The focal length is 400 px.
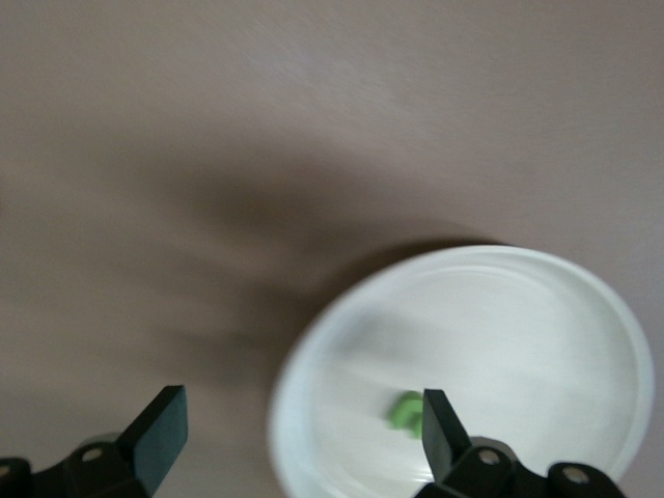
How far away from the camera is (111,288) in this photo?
0.671 feet

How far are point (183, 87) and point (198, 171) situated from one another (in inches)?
1.49

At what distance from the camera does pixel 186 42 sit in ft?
0.575

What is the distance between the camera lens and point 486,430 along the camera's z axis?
0.773 feet

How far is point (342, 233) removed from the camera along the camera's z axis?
7.98 inches

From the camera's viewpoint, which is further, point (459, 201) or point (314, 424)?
point (314, 424)

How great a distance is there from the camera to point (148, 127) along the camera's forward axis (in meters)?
0.184

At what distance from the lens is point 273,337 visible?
0.216 meters

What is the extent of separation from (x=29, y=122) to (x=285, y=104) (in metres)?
0.116

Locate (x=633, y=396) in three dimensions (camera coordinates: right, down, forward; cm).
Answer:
(16.0, 7.8, 21.3)

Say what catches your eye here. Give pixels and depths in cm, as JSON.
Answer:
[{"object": "beige plate", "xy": [540, 312], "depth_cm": 21.5}]

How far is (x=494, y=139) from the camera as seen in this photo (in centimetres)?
19.5

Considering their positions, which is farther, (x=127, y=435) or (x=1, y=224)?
(x=1, y=224)

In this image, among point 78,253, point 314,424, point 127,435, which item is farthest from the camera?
point 314,424

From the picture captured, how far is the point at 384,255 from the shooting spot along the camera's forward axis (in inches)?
8.15

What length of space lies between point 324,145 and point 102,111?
0.102 metres

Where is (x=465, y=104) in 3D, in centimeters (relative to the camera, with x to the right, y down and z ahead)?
(6.2, -6.9, 18.9)

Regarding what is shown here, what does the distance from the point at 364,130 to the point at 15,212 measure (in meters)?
0.172
